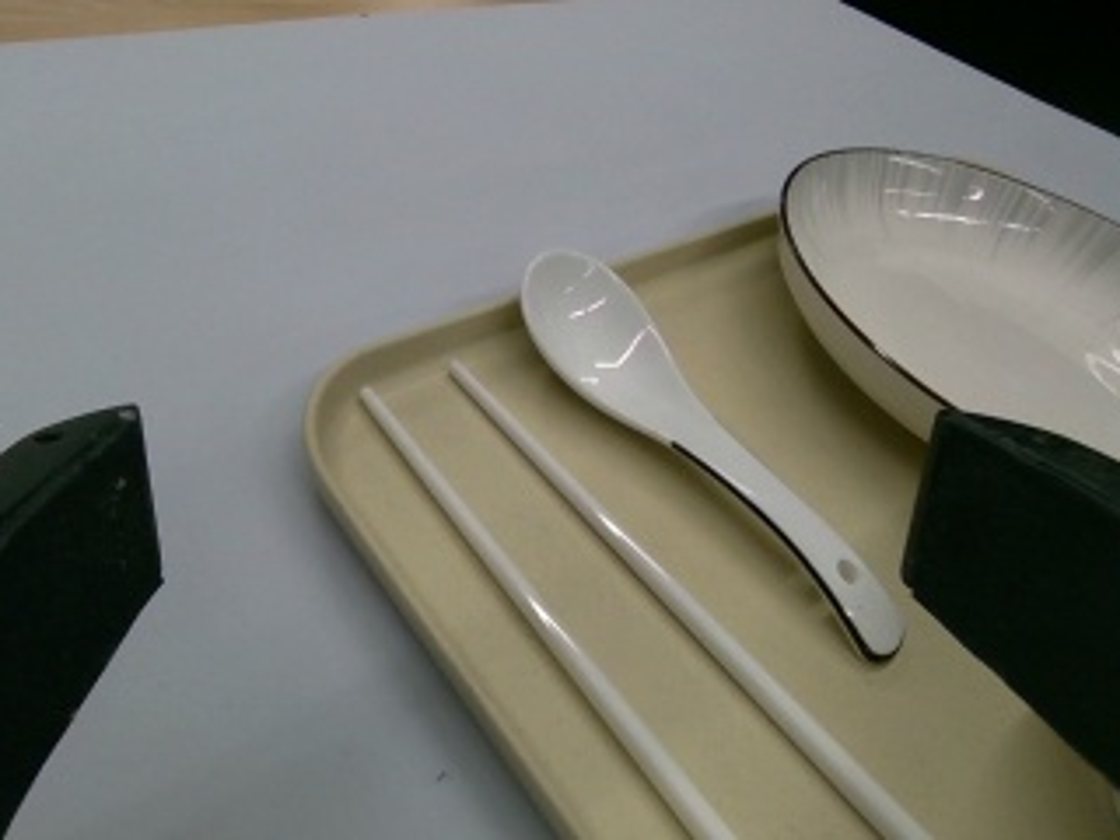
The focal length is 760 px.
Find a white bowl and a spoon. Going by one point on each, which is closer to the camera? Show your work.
White bowl: pixel (995, 306), depth ≈ 29.9 cm
Spoon: pixel (593, 327), depth ≈ 21.9 cm
Comparison: 21.9 < 29.9
Answer: spoon
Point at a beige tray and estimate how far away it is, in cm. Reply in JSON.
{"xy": [988, 778], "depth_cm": 16.3}
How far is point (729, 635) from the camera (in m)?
0.175
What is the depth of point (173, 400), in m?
0.193
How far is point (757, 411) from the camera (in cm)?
22.8
